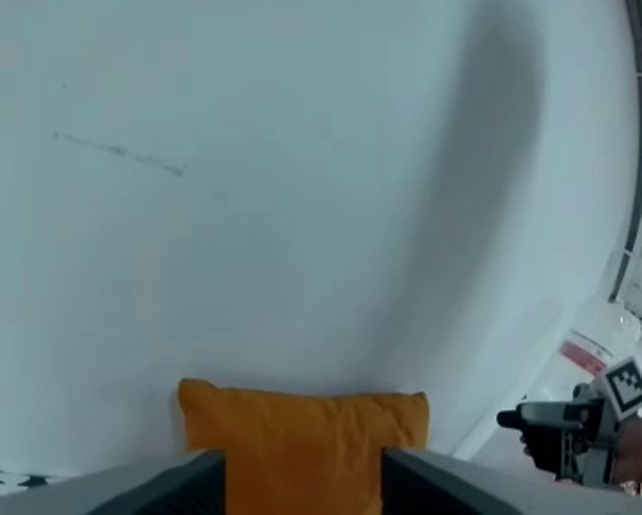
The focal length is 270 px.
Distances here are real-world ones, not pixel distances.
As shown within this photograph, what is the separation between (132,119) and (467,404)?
3.127 ft

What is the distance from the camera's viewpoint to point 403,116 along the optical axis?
0.267 meters

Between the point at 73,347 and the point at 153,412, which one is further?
the point at 153,412

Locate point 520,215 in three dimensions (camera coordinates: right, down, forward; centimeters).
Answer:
(37.5, -9.5, 46.1)

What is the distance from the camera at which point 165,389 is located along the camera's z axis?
21.3cm

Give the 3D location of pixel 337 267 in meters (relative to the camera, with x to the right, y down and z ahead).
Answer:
(0.017, 0.010, 0.279)

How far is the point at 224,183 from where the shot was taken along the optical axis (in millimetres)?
203

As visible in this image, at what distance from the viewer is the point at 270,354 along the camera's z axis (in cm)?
26.5

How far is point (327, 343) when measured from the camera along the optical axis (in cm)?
30.3

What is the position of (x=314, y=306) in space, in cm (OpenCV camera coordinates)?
(-0.6, 5.1, 27.8)

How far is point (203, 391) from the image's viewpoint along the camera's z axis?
19.5cm

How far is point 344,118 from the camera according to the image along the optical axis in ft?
0.778

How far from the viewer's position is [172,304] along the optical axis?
0.663ft

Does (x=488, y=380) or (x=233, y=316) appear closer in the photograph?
(x=233, y=316)

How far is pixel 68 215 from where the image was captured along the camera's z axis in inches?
5.81

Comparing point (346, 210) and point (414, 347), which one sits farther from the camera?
point (414, 347)

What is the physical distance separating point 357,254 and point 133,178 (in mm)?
214

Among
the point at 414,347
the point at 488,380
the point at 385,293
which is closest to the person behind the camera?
the point at 385,293

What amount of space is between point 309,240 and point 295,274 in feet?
0.113

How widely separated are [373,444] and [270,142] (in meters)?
0.338

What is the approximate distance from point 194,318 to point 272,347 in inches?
3.49

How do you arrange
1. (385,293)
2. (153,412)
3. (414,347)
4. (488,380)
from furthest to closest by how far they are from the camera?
(488,380) > (414,347) > (385,293) > (153,412)

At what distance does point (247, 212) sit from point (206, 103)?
3.43 inches
